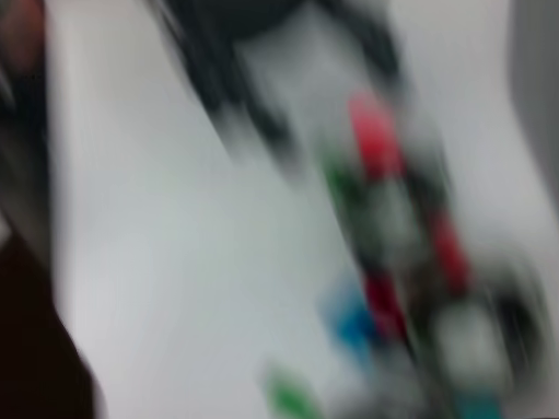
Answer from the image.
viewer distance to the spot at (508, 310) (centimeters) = 38.6
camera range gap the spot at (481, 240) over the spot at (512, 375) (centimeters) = 9.2
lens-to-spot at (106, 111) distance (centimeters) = 60.1
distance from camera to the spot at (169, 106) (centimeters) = 59.0
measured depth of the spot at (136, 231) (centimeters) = 51.6
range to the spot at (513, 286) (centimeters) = 40.3
